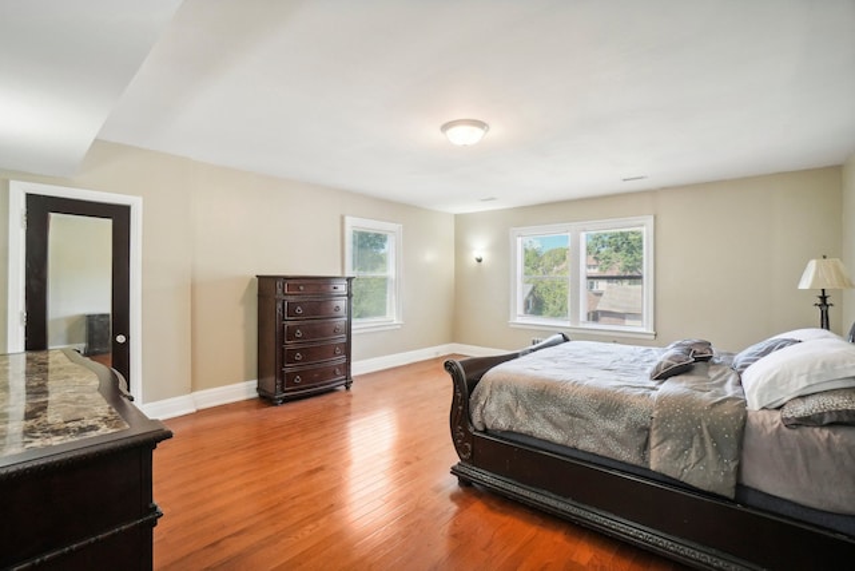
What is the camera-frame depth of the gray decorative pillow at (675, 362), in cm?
246.2
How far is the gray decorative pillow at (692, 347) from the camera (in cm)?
283.5
